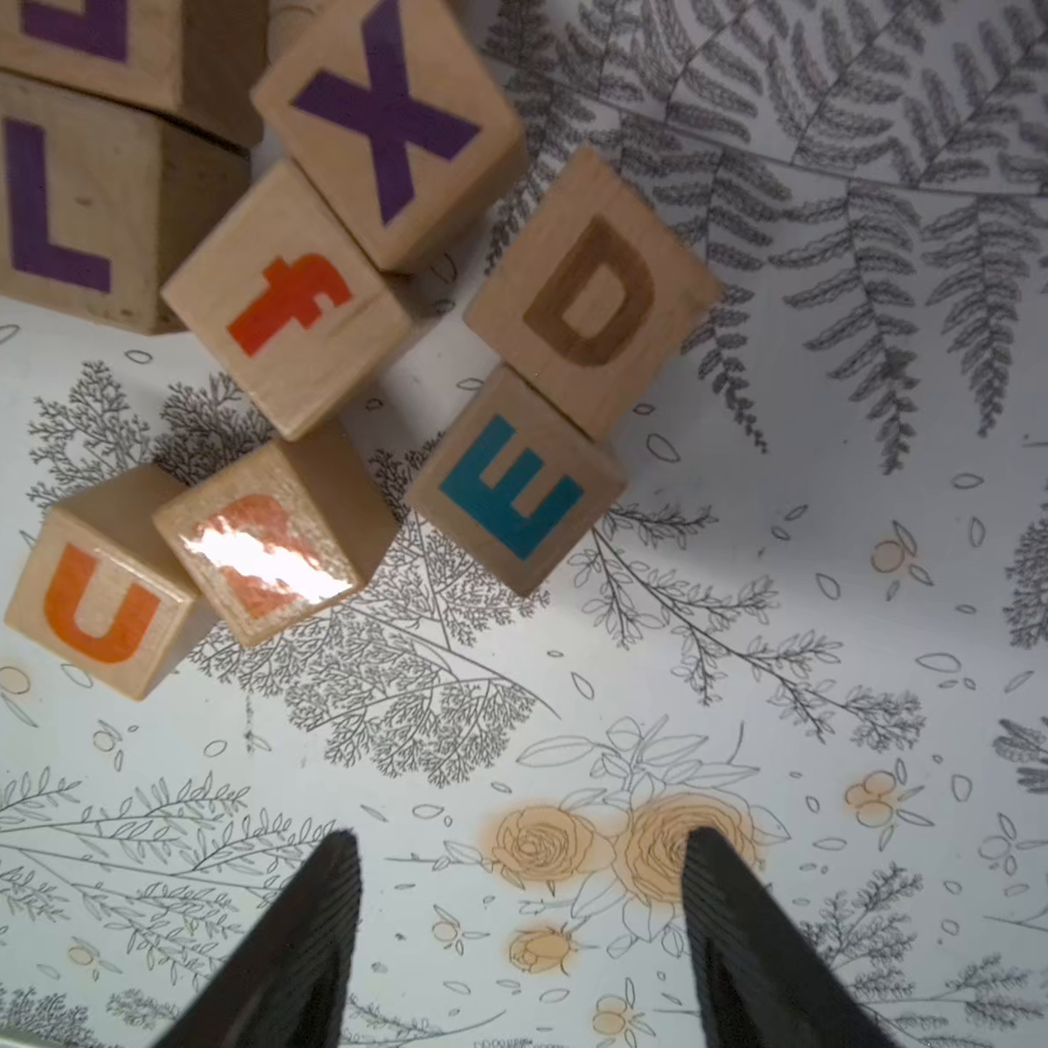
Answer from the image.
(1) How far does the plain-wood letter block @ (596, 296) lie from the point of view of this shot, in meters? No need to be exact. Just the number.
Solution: 0.09
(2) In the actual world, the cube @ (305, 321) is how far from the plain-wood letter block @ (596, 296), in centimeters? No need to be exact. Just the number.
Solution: 5
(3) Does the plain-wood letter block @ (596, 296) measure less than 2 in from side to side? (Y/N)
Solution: Y
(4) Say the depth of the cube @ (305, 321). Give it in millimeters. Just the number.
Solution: 93
